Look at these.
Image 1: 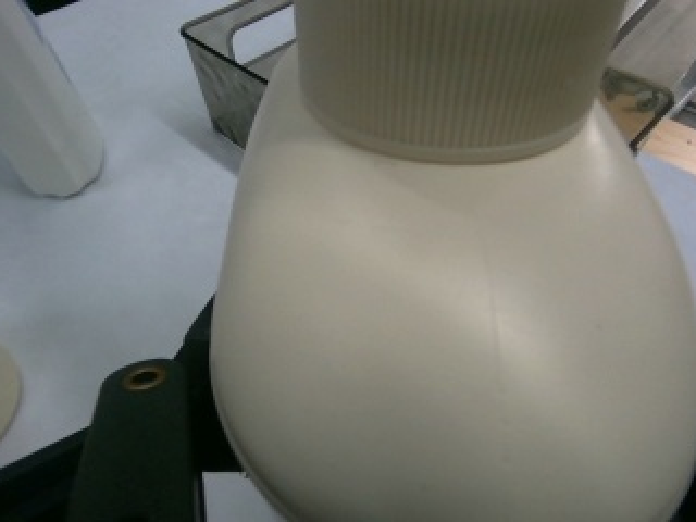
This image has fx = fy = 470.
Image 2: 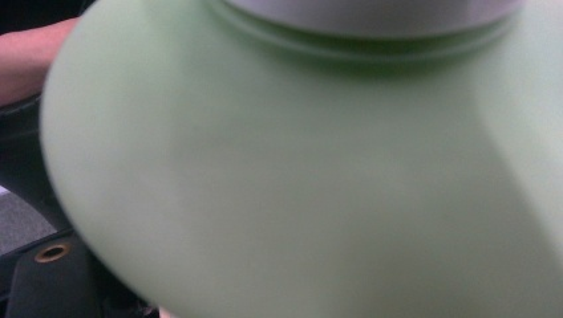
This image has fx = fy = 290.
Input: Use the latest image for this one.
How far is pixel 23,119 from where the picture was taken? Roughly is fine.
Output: 27 cm.
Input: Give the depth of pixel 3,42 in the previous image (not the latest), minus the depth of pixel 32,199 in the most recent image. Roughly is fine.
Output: -12 cm.
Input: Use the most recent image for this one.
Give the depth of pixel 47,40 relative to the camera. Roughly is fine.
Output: 24 cm.
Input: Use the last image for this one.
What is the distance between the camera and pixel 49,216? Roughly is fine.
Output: 40 cm.
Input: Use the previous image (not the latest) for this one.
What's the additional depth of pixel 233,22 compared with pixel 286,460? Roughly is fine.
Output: 26 cm.
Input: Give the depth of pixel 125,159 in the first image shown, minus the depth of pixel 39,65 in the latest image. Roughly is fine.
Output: 10 cm.
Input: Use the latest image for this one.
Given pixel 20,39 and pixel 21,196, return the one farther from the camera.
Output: Pixel 21,196.
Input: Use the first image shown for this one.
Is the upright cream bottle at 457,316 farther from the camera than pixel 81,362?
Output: Nope.
